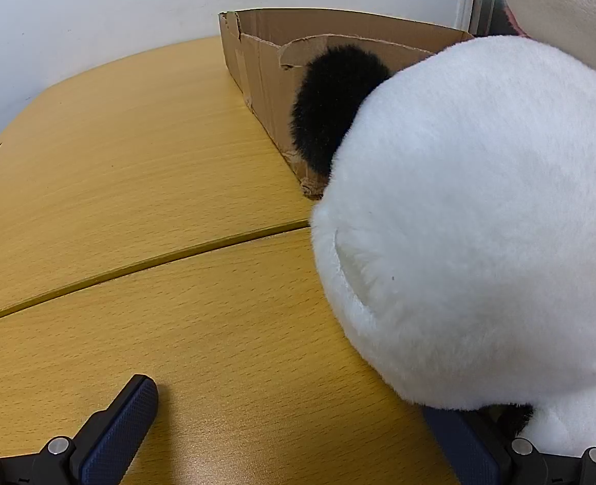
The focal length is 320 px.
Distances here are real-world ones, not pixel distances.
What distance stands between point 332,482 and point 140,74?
56.6 centimetres

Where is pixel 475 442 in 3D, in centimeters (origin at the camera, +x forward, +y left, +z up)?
(6.2, -4.8, -5.1)

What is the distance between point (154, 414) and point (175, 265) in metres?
0.074

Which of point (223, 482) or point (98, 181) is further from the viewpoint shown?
point (98, 181)

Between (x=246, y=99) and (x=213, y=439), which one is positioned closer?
(x=213, y=439)

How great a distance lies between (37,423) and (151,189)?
0.153 m

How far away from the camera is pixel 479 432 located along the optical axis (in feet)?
0.214

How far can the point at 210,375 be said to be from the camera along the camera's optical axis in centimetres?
11.2

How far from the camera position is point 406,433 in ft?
0.319

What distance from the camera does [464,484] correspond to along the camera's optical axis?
60 mm

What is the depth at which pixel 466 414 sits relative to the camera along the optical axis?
74 millimetres

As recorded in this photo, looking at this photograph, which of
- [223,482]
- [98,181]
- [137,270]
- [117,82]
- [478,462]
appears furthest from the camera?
[117,82]

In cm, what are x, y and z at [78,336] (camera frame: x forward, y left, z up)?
(11.8, 10.3, -4.0)

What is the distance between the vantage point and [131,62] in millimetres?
540

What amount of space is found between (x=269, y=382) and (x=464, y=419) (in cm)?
7.1

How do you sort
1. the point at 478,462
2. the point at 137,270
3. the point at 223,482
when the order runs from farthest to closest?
the point at 137,270
the point at 223,482
the point at 478,462

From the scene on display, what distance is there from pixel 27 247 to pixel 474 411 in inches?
10.07

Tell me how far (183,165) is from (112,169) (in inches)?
2.46

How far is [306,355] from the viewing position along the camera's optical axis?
0.120 metres

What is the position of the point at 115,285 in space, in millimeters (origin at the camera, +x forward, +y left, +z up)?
(138, 91, -19)

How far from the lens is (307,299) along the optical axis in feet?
0.452

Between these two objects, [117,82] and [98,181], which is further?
[117,82]

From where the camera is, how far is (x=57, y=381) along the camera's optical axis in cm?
10.1
